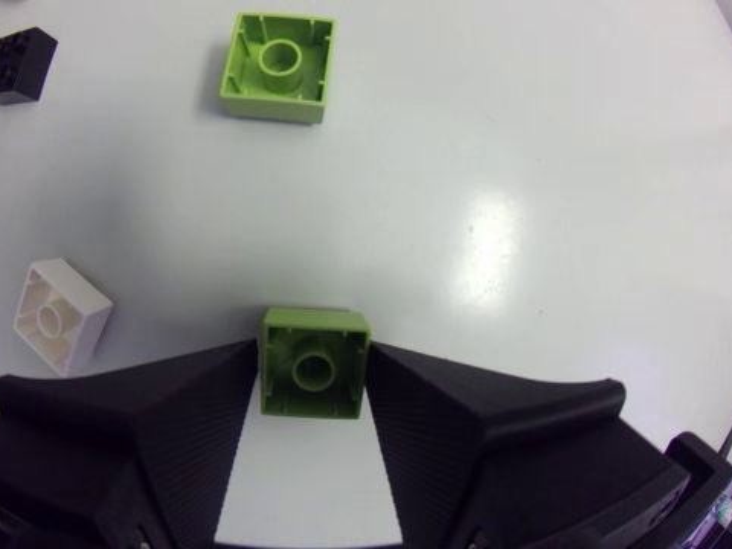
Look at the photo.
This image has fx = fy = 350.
Prompt: Which is at less depth: the surface at [269, 101] or the green brick at [314, 368]?
Response: surface at [269, 101]

Prompt: Is the white brick at [61, 314] at a shallower depth than the surface at [504, 246]? (Y/N)
Response: Y.

Prompt: Using depth, how far is the white brick at [61, 314] from the green brick at [314, 368], in inches? Number only.
Response: 3.8

